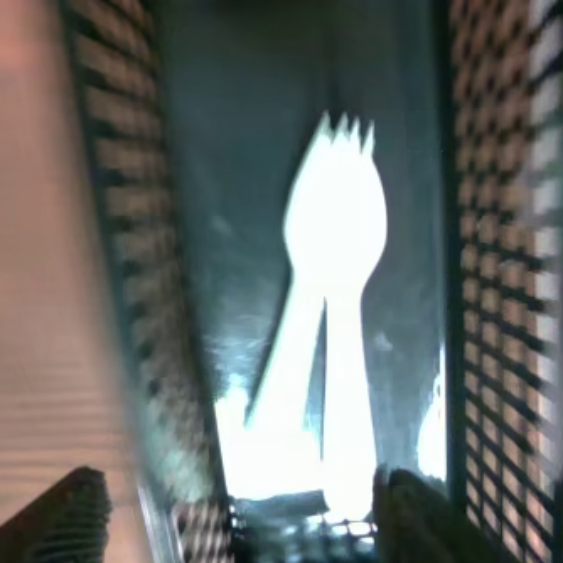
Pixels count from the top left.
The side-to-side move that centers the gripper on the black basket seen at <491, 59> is 8.2 cm to the right.
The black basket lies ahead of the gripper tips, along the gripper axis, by 11.9 cm.
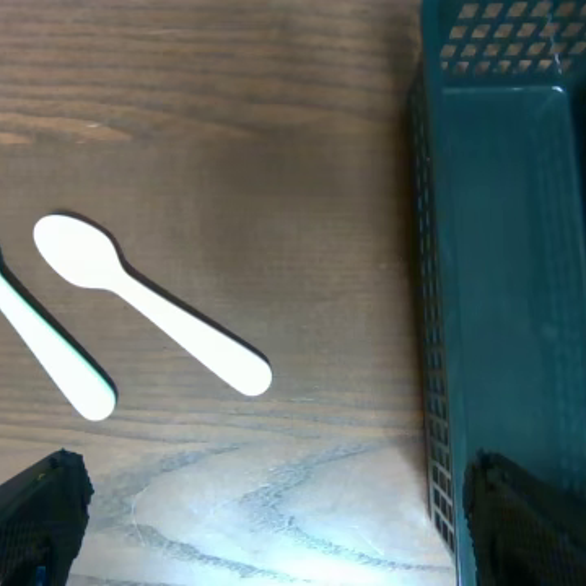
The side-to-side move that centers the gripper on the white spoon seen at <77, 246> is 11.3 cm to the left.
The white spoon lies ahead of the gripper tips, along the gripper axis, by 21.9 cm.
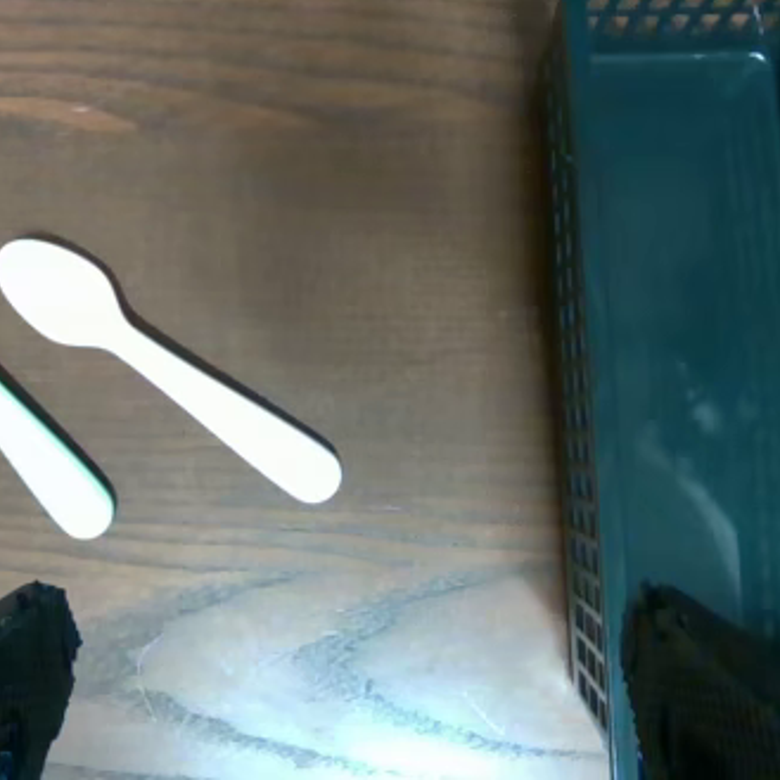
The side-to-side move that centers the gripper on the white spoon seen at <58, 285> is 11.3 cm to the left.
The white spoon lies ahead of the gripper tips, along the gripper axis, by 21.8 cm.
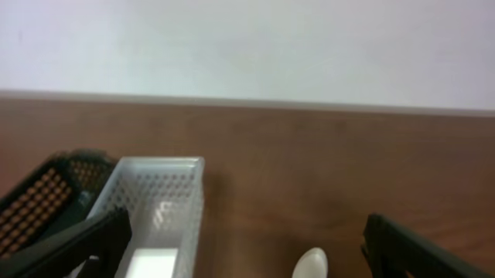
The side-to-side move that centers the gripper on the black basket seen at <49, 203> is 29.7 cm to the left.
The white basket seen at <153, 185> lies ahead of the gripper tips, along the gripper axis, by 25.0 cm.
